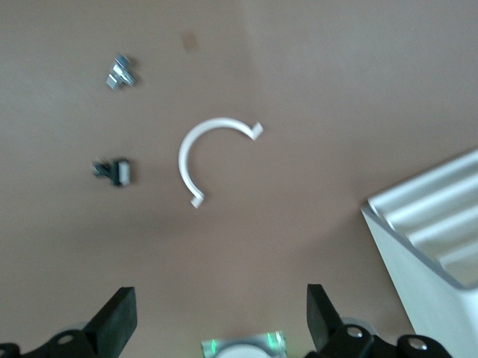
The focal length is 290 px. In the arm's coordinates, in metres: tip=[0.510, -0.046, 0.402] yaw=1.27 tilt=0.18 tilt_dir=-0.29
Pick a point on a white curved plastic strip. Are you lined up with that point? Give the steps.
White curved plastic strip: pixel (216, 123)
Where the gripper would land: (235, 159)
Offset right in the image: about -0.031 m
Offset up in the image: about 0.068 m
Image right, in the arm's axes = (cos(yaw), sin(yaw)) = (cos(1.27), sin(1.27)) = (0.296, 0.955)
Image up, in the arm's axes = (-sin(yaw), cos(yaw)) = (-0.955, 0.296)
Move = offset right * image right + offset up * image up = -0.031 * (0.296, 0.955) + 0.068 * (-0.955, 0.296) = (-0.074, -0.009) m
Goal = tip + move = (0.510, -0.046) + (-0.074, -0.009) = (0.436, -0.055) m
Length of the move = sqrt((-0.074)^2 + (-0.009)^2) = 0.075 m
Lined up (within 0.02 m)? 0.075 >= 0.02, so no
